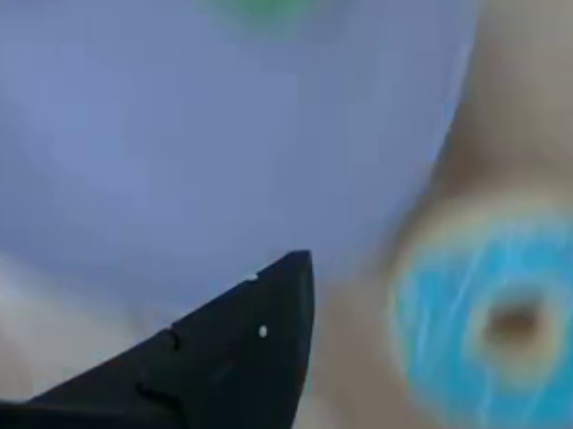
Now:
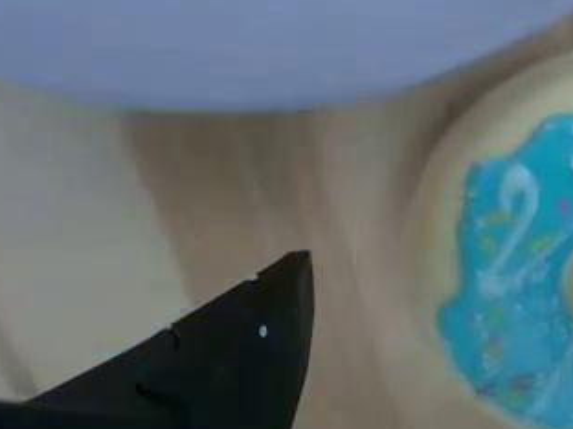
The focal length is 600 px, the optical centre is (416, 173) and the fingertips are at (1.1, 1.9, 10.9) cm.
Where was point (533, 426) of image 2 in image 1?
out of view
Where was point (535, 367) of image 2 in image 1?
[468, 394]
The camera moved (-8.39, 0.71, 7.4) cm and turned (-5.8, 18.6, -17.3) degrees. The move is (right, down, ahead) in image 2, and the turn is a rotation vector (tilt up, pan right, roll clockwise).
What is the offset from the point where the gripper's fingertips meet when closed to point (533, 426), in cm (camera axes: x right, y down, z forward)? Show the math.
Match in image 1: out of view, so can't triangulate
Depth by eye ~ 11.4 cm
Right of the camera = (x - centre x) * depth / focal length = (533 - 416) * 11.4 / 600 = 2.2 cm
Down from the camera = (y - centre y) * depth / focal length = (426 - 173) * 11.4 / 600 = 4.8 cm
Offset = (right, down, depth) - fingertips = (2.2, 4.8, 11.4) - (1.1, 1.9, 10.9) = (1.1, 2.9, 0.5) cm
Would the fingertips close on that exact spot? no
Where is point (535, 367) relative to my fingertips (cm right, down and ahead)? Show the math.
Match in image 1: (468, 394)
Lens distortion: small
Without the rotation = (468, 394) rotated by (5.8, -18.6, 17.3) degrees = (214, 311)
Shift in x = 214 - 535 = -321 px
Pixels from centre = 214 - 416 = -202 px
Depth = (focal length * move right - pixels from centre * move ahead) / shift = (600 * (-8.39) - (-202) * 7.4) / (-321) = (-5034 - (-1494.8)) / (-321) = -3539.2 / (-321) = 11.0 cm
Right of the camera = (x - centre x) * depth / focal length = (535 - 416) * 11.0 / 600 = 2.2 cm
Down from the camera = (y - centre y) * depth / focal length = (367 - 173) * 11.0 / 600 = 3.6 cm
Offset = (right, down, depth) - fingertips = (2.2, 3.6, 11.0) - (1.1, 1.9, 10.9) = (1.1, 1.7, 0.1) cm
Would the fingertips close on that exact spot? maybe
